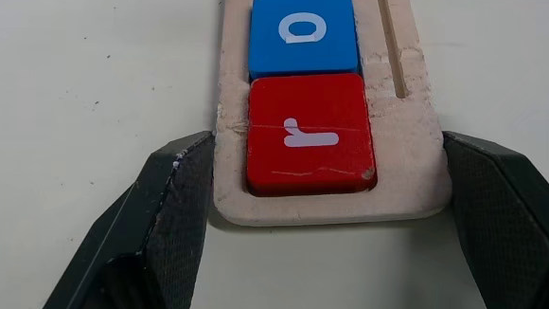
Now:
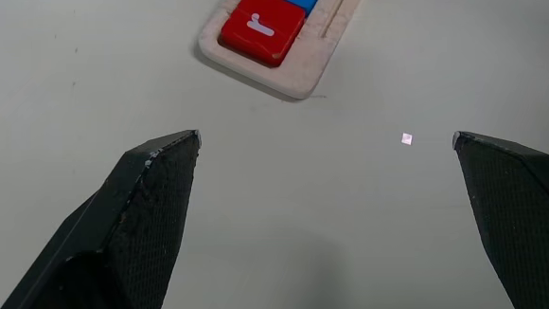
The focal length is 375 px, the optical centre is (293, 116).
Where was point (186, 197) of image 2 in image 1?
on the gripper
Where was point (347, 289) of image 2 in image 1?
out of view
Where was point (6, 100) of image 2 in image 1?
out of view
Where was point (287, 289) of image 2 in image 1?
out of view
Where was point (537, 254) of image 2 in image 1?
on the gripper
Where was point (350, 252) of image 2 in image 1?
out of view
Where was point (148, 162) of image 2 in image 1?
on the gripper
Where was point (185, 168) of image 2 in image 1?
on the gripper
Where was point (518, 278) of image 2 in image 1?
on the gripper
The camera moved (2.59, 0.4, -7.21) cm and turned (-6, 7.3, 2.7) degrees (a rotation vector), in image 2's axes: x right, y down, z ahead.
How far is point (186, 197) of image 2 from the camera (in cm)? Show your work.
Match in image 1: it moves with the camera, so can't triangulate
Depth ≈ 9.2 cm
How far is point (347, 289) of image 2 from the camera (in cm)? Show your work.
Match in image 1: out of view, so can't triangulate
Depth ≈ 13.4 cm
